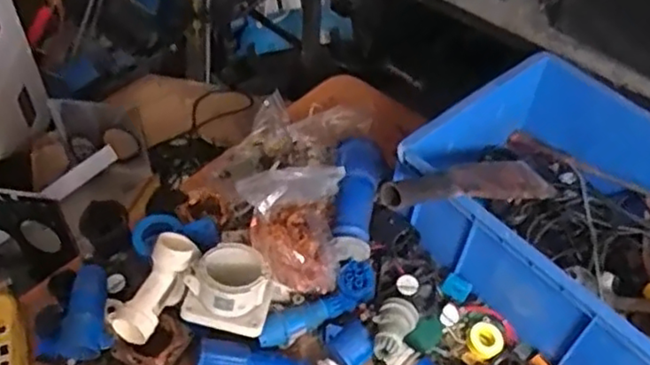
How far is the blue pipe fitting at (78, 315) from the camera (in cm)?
84.3
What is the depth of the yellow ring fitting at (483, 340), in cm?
87.8
